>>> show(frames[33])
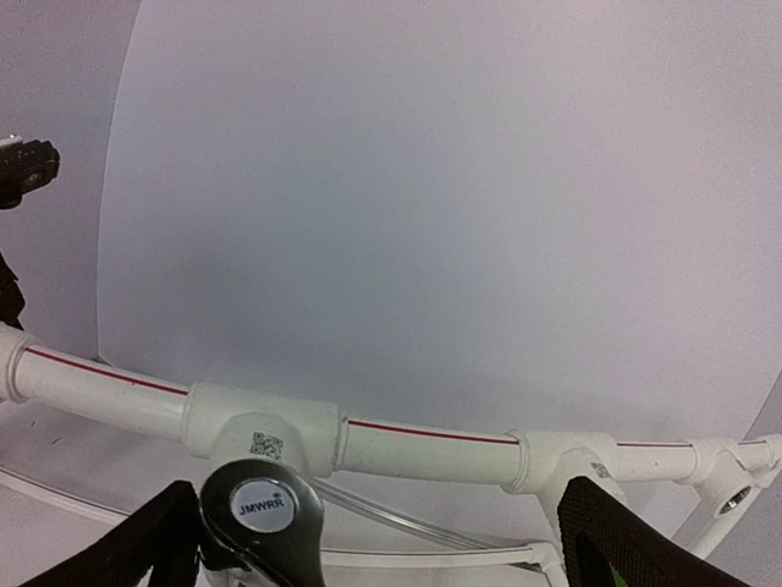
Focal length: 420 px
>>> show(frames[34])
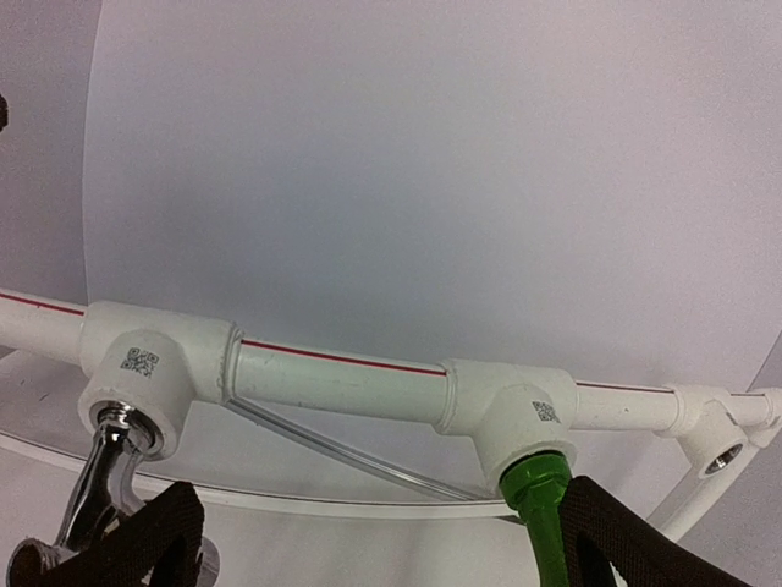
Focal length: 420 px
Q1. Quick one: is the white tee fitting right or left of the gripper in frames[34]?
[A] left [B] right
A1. [B] right

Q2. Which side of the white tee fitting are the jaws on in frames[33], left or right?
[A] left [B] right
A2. [B] right

